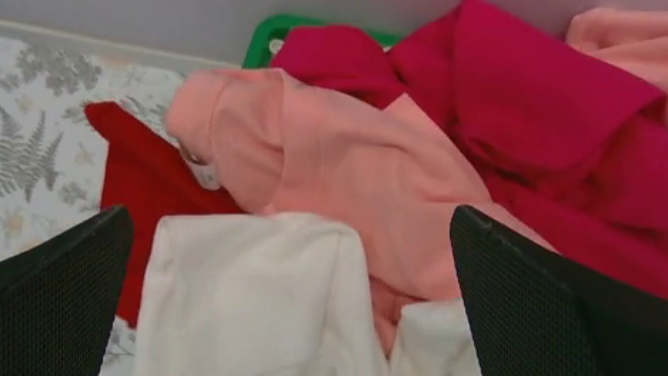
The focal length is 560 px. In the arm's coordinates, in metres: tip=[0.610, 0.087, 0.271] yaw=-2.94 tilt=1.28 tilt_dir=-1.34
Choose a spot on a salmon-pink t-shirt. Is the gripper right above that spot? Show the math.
Salmon-pink t-shirt: pixel (337, 166)
Going straight down, the gripper lands at: (317, 293)
Offset right in the image ≈ 0.011 m
Offset up in the image ≈ 0.063 m
Image right, in the arm's axes = (cos(yaw), sin(yaw)) = (cos(-2.94), sin(-2.94)) = (-0.980, -0.200)
Image up, in the arm's axes = (-sin(yaw), cos(yaw)) = (0.200, -0.980)
Move = offset right * image right + offset up * image up = 0.011 * (-0.980, -0.200) + 0.063 * (0.200, -0.980) = (0.002, -0.064) m
New position = tip + move = (0.610, 0.087) + (0.002, -0.064) = (0.612, 0.023) m
Distance to move = sqrt(0.002^2 + (-0.064)^2) = 0.064 m
Lined up (within 0.02 m)? 0.064 >= 0.02, so no
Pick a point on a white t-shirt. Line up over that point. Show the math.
White t-shirt: pixel (266, 325)
Going straight down, the gripper lands at: (317, 293)
Offset right in the image ≈ -0.026 m
Offset up in the image ≈ -0.014 m
Image right, in the arm's axes = (cos(yaw), sin(yaw)) = (cos(-2.94), sin(-2.94)) = (-0.980, -0.200)
Image up, in the arm's axes = (-sin(yaw), cos(yaw)) = (0.200, -0.980)
Move = offset right * image right + offset up * image up = -0.026 * (-0.980, -0.200) + (-0.014) * (0.200, -0.980) = (0.023, 0.019) m
New position = tip + move = (0.610, 0.087) + (0.023, 0.019) = (0.633, 0.106) m
Distance to move = sqrt(0.023^2 + 0.019^2) = 0.030 m
Lined up to begin with (within 0.02 m)? 0.030 >= 0.02, so no
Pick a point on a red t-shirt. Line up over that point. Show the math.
Red t-shirt: pixel (144, 189)
Going straight down, the gripper lands at: (317, 293)
Offset right in the image ≈ -0.094 m
Offset up in the image ≈ 0.056 m
Image right, in the arm's axes = (cos(yaw), sin(yaw)) = (cos(-2.94), sin(-2.94)) = (-0.980, -0.200)
Image up, in the arm's axes = (-sin(yaw), cos(yaw)) = (0.200, -0.980)
Move = offset right * image right + offset up * image up = -0.094 * (-0.980, -0.200) + 0.056 * (0.200, -0.980) = (0.103, -0.036) m
New position = tip + move = (0.610, 0.087) + (0.103, -0.036) = (0.713, 0.051) m
Distance to move = sqrt(0.103^2 + (-0.036)^2) = 0.109 m
Lined up to begin with (within 0.02 m)? 0.109 >= 0.02, so no
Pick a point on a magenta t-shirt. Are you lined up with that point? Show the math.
Magenta t-shirt: pixel (551, 107)
Going straight down, the gripper lands at: (317, 293)
Offset right in the image ≈ 0.115 m
Offset up in the image ≈ 0.082 m
Image right, in the arm's axes = (cos(yaw), sin(yaw)) = (cos(-2.94), sin(-2.94)) = (-0.980, -0.200)
Image up, in the arm's axes = (-sin(yaw), cos(yaw)) = (0.200, -0.980)
Move = offset right * image right + offset up * image up = 0.115 * (-0.980, -0.200) + 0.082 * (0.200, -0.980) = (-0.096, -0.103) m
New position = tip + move = (0.610, 0.087) + (-0.096, -0.103) = (0.514, -0.016) m
Distance to move = sqrt((-0.096)^2 + (-0.103)^2) = 0.141 m
Lined up (within 0.02 m)? 0.141 >= 0.02, so no
